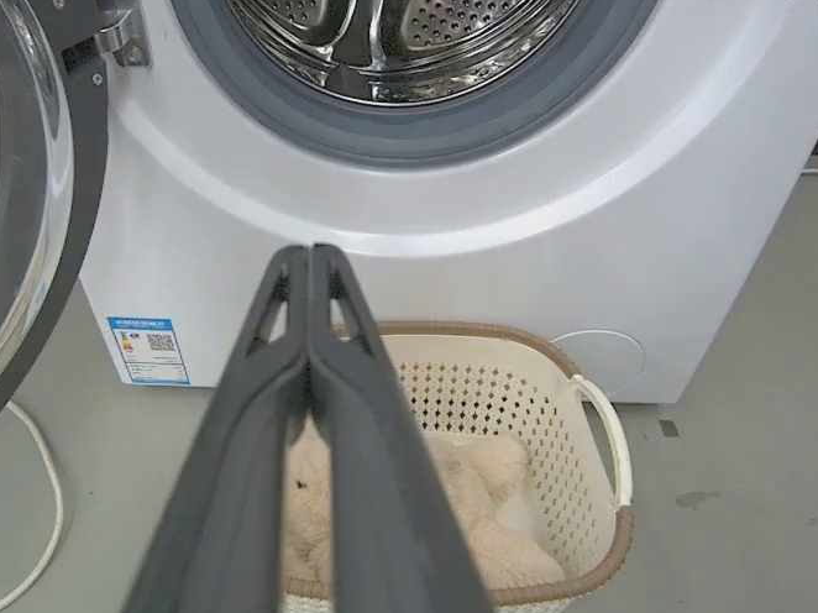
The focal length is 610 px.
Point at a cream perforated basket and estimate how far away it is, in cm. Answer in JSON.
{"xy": [492, 383], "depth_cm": 59.2}
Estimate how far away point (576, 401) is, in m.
0.52
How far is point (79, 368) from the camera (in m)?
0.76
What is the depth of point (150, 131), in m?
0.49
